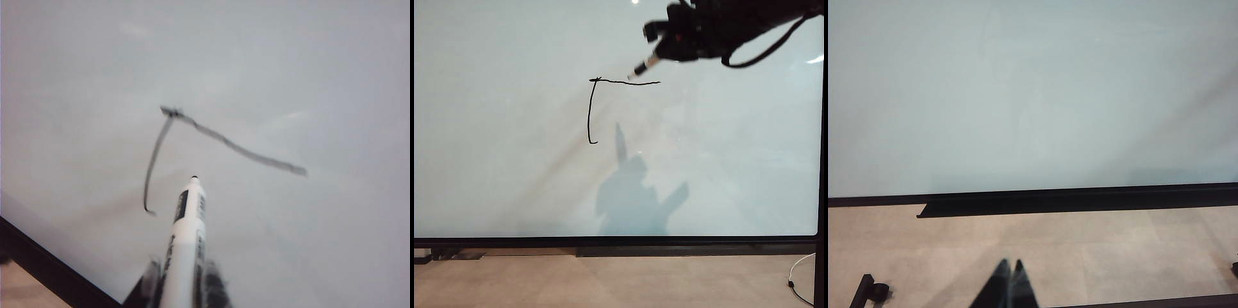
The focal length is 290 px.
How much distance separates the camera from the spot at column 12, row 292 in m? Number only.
0.391

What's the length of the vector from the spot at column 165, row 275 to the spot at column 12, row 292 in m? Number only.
0.421

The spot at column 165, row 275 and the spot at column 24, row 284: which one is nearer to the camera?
spot at column 165, row 275

